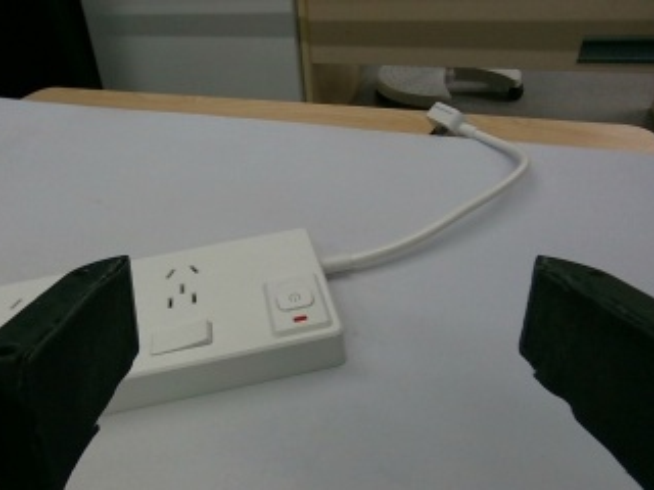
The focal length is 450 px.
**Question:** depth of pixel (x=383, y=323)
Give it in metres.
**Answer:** Pixel (x=383, y=323) sits about 0.243 metres away.

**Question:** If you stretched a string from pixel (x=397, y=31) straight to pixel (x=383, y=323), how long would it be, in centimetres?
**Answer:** Looks like 134.7 centimetres.

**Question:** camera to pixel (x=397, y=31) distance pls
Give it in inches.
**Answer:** It's 54.4 inches away.

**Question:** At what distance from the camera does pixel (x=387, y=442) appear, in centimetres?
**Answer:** The camera is 19.2 centimetres from pixel (x=387, y=442).

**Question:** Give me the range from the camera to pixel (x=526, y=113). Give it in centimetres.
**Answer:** Somewhere near 180.5 centimetres.

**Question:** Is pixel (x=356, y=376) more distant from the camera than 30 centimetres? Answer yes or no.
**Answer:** no

